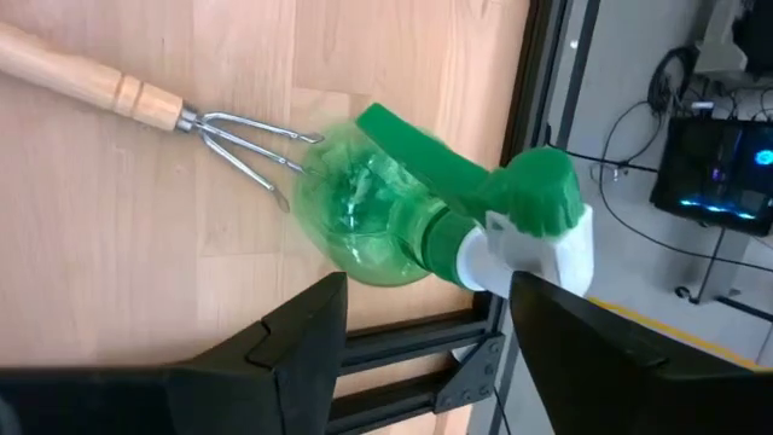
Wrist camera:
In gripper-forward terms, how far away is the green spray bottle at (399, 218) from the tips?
Moving straight along its axis, the tool tip reaches the level of the green spray bottle at (399, 218) after 7.0 cm.
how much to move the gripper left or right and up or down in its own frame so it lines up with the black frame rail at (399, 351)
To center the black frame rail at (399, 351) on the tool axis, the gripper moves 0.3 cm left and 13.3 cm down.
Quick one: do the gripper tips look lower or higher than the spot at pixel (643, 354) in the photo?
The gripper tips are higher in the photo.
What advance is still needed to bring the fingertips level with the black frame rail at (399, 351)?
The fingertips would draw level with the black frame rail at (399, 351) after a forward move of 13.6 cm.
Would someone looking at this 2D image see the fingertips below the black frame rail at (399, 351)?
No.
